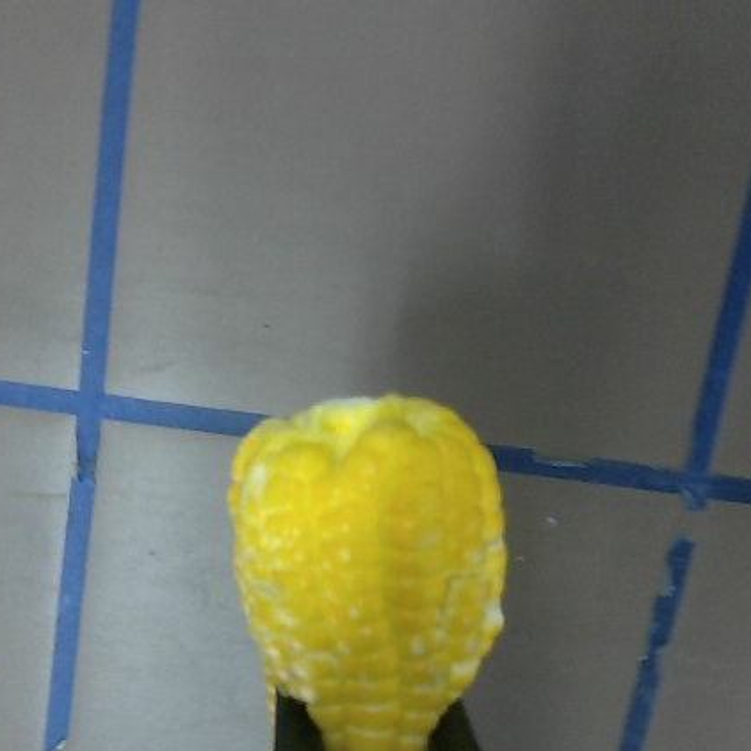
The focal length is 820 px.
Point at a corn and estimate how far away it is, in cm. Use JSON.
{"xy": [371, 556], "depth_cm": 14.6}
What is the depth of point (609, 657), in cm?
32.9
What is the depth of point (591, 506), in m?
0.32
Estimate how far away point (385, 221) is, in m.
0.30
